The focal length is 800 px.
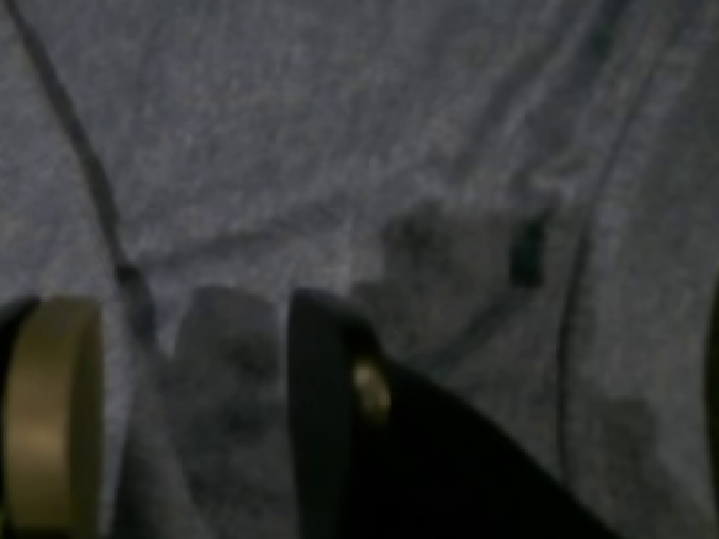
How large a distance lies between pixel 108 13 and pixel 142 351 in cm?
8.4

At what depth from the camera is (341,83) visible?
0.193 meters

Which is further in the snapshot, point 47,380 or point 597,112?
point 597,112

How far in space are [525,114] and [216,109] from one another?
0.227ft

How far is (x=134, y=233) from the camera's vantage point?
0.593 feet

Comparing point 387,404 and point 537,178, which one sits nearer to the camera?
point 387,404

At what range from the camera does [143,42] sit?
192mm

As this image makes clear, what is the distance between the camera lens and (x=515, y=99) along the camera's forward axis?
19.6 centimetres

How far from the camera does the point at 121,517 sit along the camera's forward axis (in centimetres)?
16.1

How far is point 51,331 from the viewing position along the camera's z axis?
83 mm

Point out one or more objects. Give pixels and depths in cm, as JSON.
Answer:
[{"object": "t-shirt", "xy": [212, 449], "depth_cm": 17.2}]

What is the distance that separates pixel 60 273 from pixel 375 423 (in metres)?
0.105

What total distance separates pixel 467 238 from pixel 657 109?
0.162 feet

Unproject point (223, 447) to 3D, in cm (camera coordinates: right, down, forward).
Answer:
(-3.0, 3.9, 17.2)

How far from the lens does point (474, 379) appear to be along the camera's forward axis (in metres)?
0.179

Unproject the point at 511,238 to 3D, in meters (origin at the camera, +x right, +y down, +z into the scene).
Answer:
(0.032, -0.006, 0.188)

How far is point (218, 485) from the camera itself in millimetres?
170

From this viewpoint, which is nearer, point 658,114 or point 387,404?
point 387,404
